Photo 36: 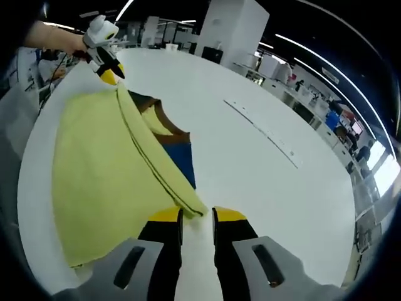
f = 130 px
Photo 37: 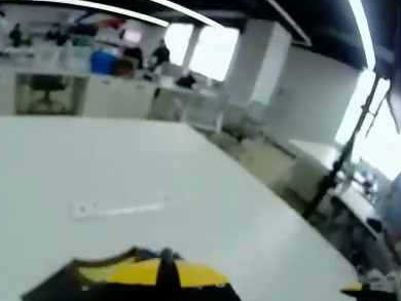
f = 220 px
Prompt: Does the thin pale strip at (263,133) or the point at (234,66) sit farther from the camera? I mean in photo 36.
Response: The point at (234,66).

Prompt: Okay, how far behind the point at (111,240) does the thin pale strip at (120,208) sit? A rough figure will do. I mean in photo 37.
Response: 9 cm.

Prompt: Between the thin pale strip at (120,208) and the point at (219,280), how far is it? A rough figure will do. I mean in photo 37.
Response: 45 cm.

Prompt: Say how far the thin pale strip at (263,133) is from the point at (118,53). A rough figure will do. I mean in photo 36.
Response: 128 cm.

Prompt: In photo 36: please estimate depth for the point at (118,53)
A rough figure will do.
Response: 77 cm.

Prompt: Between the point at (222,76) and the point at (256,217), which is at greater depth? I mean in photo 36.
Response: The point at (222,76).

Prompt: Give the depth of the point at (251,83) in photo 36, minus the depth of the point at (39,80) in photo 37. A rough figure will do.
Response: -148 cm.

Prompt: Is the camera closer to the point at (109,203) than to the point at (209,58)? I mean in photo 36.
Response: Yes.

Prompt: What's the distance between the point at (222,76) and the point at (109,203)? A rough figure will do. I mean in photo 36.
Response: 74 cm.

